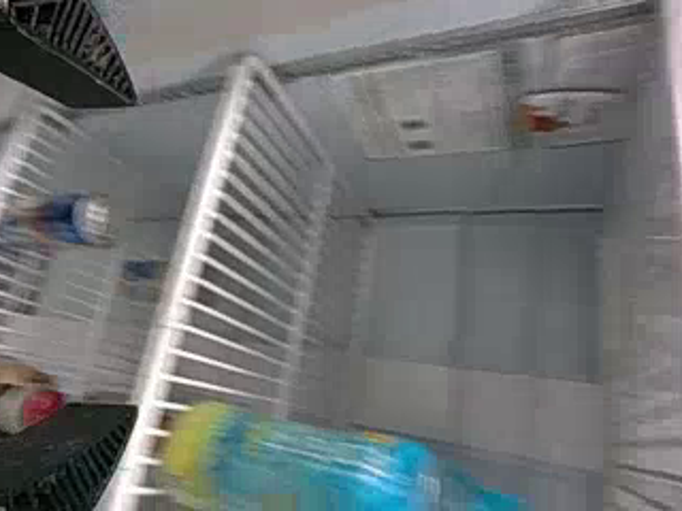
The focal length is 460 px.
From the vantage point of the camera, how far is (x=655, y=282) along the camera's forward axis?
0.294m

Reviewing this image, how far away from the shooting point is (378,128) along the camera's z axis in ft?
1.488

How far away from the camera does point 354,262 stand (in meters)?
0.609

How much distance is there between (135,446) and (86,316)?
386mm

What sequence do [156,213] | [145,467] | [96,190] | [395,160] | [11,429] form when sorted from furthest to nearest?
[156,213] > [96,190] > [395,160] > [11,429] > [145,467]

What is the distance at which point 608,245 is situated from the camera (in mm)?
506

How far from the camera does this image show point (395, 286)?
620 mm

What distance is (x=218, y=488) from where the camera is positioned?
26.3cm

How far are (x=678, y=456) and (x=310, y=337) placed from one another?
315 mm

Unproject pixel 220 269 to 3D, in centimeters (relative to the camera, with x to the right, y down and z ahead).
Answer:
(-9.0, 1.0, 34.1)

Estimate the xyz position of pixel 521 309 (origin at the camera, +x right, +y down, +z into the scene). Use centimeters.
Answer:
(21.0, 6.4, 55.7)

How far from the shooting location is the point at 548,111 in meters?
0.389

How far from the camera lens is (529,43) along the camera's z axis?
0.332 metres

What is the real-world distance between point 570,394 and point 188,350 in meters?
0.393

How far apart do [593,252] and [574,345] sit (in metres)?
0.111

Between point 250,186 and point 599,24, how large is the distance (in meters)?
0.277

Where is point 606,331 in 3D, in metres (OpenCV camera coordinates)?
(0.271, 0.078, 0.490)

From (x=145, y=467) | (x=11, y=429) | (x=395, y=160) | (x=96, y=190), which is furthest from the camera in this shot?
(x=96, y=190)

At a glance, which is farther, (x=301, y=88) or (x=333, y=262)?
(x=333, y=262)

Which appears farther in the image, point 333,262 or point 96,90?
point 333,262

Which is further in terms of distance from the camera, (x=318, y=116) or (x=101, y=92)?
(x=318, y=116)

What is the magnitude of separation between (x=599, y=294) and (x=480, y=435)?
0.203m

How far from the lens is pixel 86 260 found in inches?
23.33
